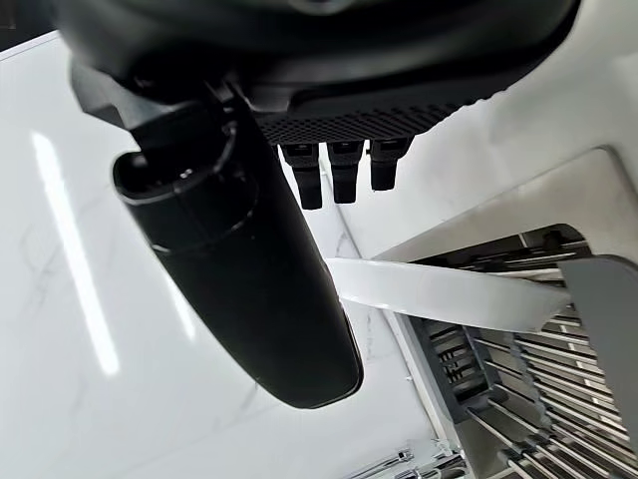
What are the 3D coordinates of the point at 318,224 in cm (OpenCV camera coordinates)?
(-0.1, -4.6, 59.0)

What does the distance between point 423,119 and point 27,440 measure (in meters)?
0.830

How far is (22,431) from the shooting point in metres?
0.542

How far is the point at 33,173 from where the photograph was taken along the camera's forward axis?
59.7 cm

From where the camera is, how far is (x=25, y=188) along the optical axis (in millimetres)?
595

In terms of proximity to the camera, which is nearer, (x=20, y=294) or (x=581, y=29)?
(x=581, y=29)

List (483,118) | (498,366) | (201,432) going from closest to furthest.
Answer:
(483,118), (498,366), (201,432)

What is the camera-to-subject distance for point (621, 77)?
0.091 m

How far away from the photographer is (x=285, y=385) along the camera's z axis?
0.259 feet

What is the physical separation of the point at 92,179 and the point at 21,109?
22.3 cm

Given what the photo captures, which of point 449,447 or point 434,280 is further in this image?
point 449,447

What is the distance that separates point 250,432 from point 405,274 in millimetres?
522

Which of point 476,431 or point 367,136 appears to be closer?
point 367,136

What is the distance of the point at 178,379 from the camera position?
55.7 centimetres

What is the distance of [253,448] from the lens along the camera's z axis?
545mm

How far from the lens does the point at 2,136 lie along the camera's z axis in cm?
60.6

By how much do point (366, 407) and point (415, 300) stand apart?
455mm

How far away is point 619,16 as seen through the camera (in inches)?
3.35

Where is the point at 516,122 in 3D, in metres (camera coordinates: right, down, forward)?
(0.088, -0.055, 0.135)

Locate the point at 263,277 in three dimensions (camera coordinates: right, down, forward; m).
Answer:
(-0.011, 0.006, 0.061)

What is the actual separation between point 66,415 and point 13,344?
16.9cm

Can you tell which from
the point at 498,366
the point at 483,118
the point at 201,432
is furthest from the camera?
the point at 201,432

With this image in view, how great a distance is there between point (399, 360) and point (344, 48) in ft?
1.904
